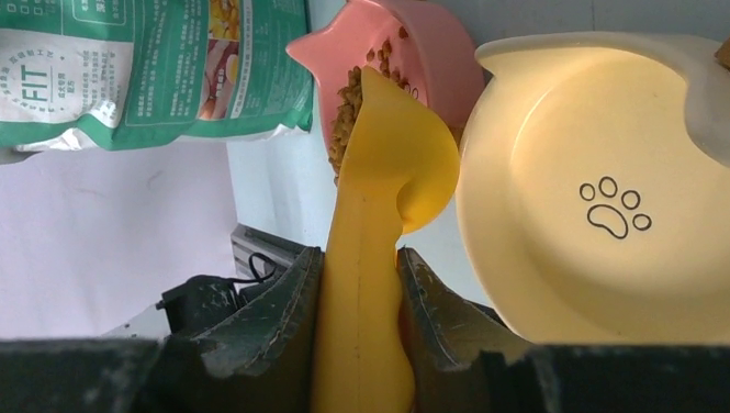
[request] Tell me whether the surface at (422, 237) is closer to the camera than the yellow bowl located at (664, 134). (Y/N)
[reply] N
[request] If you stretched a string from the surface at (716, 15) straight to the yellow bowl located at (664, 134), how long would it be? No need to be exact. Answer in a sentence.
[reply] I'd say 48 millimeters.
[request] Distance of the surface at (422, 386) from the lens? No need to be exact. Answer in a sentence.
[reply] It's roughly 84 millimeters from the lens.
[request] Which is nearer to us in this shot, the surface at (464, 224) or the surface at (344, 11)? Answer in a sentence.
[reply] The surface at (464, 224) is in front.
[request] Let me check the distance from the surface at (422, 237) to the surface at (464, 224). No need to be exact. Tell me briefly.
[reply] About 126 millimeters apart.
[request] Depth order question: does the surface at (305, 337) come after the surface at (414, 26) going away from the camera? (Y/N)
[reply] N
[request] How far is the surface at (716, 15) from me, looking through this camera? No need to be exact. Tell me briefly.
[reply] Close to 165 millimeters.
